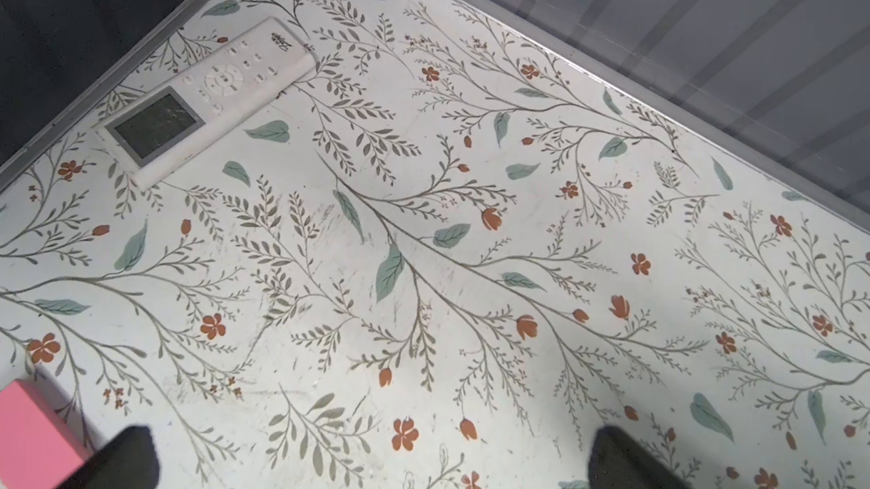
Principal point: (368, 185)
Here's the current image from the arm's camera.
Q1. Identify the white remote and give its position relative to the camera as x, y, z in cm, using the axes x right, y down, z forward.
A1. (-10.9, -6.1, 32.1)

